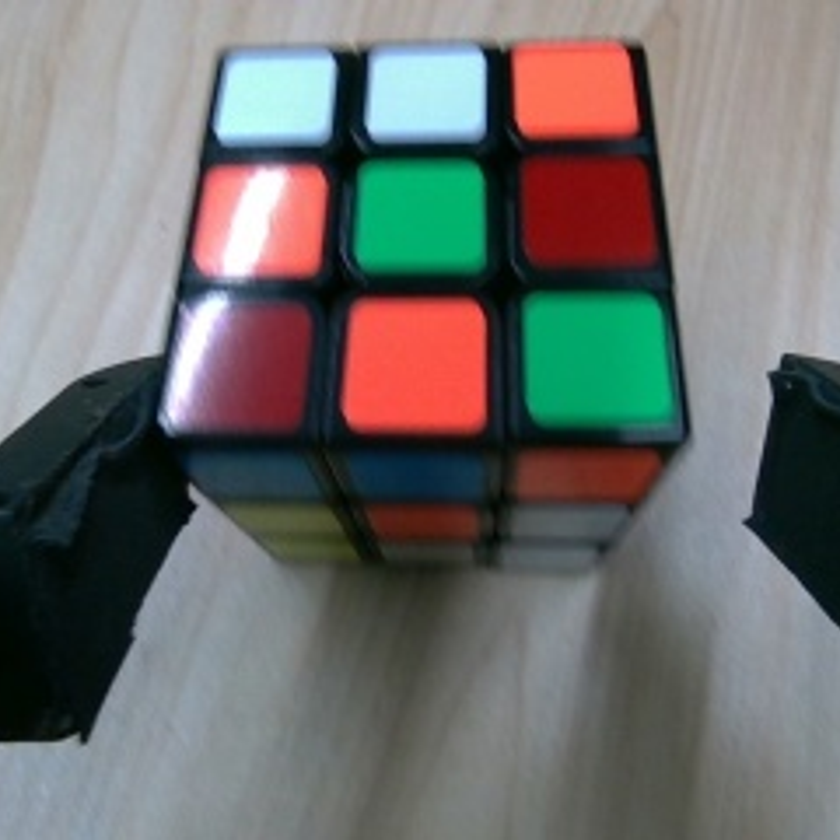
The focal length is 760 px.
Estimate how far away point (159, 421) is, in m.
0.078
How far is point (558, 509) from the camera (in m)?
0.097
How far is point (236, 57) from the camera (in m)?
0.089
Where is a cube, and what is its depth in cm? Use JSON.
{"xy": [421, 299], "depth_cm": 7.7}
